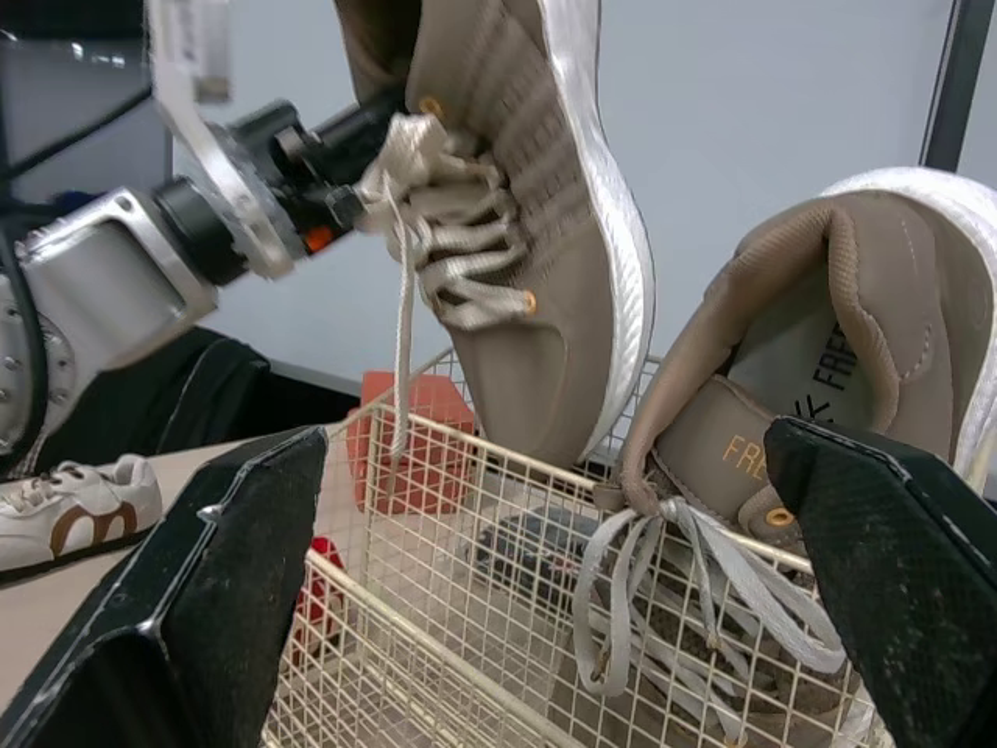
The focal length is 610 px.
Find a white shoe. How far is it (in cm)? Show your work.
Position in the image: (67, 515)
Edges: (59, 468), (86, 555)
Size in the image = √((86 - 59)² + (555 - 468)²) = 91 px
True size ≈ 7.2 cm
Depth = focal length · true size / size in the image = 610 · 7.2 / 91 = 48.3 cm
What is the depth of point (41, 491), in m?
0.448
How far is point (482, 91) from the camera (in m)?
0.196
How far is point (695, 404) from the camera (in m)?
0.191
